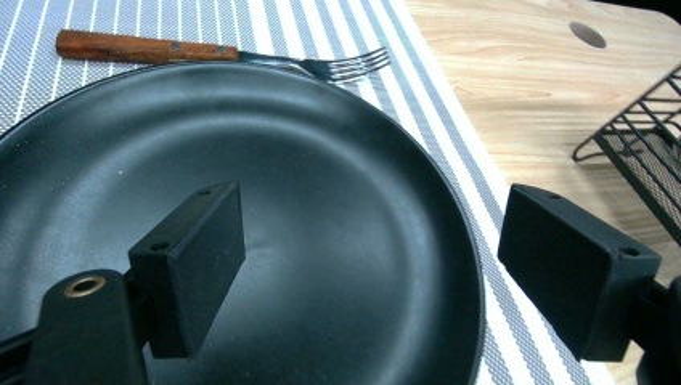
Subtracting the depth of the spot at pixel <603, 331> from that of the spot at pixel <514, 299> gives 0.123 metres.
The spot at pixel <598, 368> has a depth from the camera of 0.184 metres.
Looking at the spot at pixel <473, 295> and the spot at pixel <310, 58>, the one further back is the spot at pixel <310, 58>.
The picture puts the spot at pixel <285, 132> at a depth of 0.200 metres.
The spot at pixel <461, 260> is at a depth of 0.168 metres.
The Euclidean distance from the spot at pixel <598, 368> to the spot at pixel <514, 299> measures 0.053 metres.
